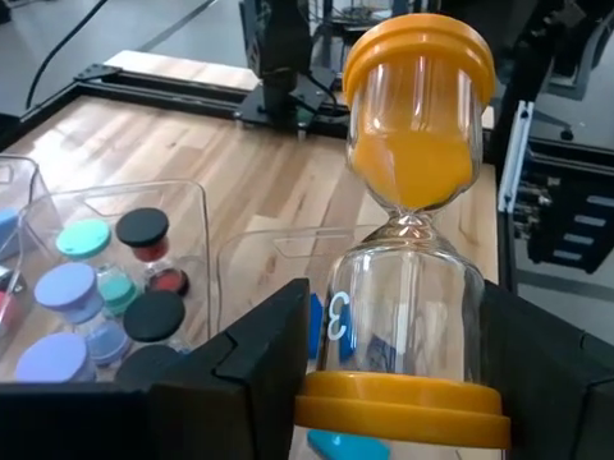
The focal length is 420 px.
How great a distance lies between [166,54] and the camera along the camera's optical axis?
2.977 metres

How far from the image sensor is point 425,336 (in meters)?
0.077

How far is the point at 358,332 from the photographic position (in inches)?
3.20

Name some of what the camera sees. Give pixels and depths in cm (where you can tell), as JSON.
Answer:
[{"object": "clear bulb", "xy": [401, 313]}, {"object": "orange-capped hourglass", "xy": [413, 192], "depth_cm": 9.7}]

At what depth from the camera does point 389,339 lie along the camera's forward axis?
0.255 feet

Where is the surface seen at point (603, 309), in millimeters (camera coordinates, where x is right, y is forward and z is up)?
(1154, 1490, -312)

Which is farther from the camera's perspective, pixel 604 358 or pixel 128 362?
pixel 128 362

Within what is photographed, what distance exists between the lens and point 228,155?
0.661 m

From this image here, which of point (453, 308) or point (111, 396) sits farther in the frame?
point (453, 308)

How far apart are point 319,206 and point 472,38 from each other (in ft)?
1.557

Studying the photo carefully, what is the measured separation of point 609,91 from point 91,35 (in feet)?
12.184

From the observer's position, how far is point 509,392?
0.080m

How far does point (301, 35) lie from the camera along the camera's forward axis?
0.603 m

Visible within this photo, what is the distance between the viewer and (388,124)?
101 mm

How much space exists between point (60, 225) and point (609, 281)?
1888 millimetres

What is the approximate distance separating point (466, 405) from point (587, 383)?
2.0cm

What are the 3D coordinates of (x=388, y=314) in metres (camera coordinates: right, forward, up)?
(0.016, 0.081, -0.017)

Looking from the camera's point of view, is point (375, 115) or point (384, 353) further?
point (375, 115)
